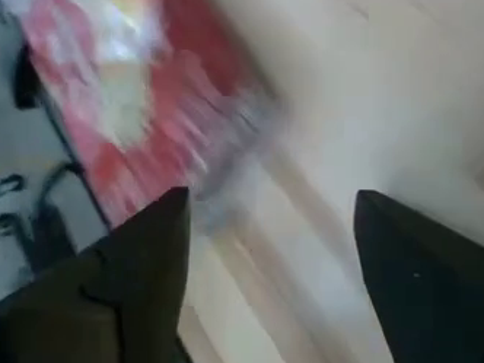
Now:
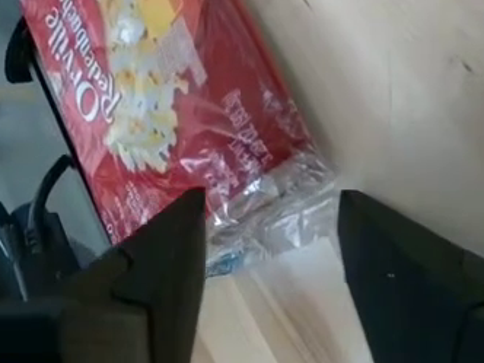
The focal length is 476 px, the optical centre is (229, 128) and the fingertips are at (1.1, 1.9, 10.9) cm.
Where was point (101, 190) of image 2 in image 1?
[99, 180]
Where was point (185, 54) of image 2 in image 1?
[155, 36]
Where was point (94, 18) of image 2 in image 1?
[84, 26]
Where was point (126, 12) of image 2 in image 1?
[108, 14]
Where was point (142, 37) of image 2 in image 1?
[120, 31]
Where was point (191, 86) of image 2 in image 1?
[162, 62]
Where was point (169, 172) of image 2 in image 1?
[153, 144]
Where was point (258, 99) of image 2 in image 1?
[213, 58]
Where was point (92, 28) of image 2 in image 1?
[83, 36]
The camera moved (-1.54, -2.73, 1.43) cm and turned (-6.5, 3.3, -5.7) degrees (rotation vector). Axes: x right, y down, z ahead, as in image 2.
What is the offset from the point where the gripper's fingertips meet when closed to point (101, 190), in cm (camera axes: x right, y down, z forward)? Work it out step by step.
In image 1: (99, 180)
Lens distortion: small
Without the rotation = (99, 180) rotated by (6.5, -3.3, 5.7) degrees = (68, 112)
Shift in y = 112 - 190 = -78 px
Pixels from centre = 112 - 128 = -16 px
Depth = (focal length × move down - pixels from centre × move ahead) / shift = (476 × (-2.73) - (-16) × 1.43) / (-78) = (-1299.48 - (-22.88)) / (-78) = -1276.6 / (-78) = 16.4 cm
Right of the camera = (x - centre x) × depth / focal length = (101 - 229) × 16.4 / 476 = -4.4 cm
Down from the camera = (y - centre y) × depth / focal length = (190 - 128) × 16.4 / 476 = 2.1 cm
Offset = (right, down, depth) - fingertips = (-4.4, 2.1, 16.4) - (1.1, 1.9, 10.9) = (-5.5, 0.2, 5.5) cm
Would closing now pinch that exact spot? no
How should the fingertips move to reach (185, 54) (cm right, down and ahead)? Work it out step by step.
In image 1: (155, 36)
Lens distortion: small
Without the rotation = (155, 36) rotated by (6.5, -3.3, 5.7) degrees = (137, -31)
Shift in y = -31 - 54 = -85 px
Pixels from centre = -31 - 128 = -159 px
Depth = (focal length × move down - pixels from centre × move ahead) / shift = (476 × (-2.73) - (-159) × 1.43) / (-85) = (-1299.48 - (-227.37)) / (-85) = -1072.11 / (-85) = 12.6 cm
Right of the camera = (x - centre x) × depth / focal length = (185 - 229) × 12.6 / 476 = -1.2 cm
Down from the camera = (y - centre y) × depth / focal length = (54 - 128) × 12.6 / 476 = -2.0 cm
Offset = (right, down, depth) - fingertips = (-1.2, -2.0, 12.6) - (1.1, 1.9, 10.9) = (-2.3, -3.9, 1.7) cm
Would closing now pinch that exact spot? no
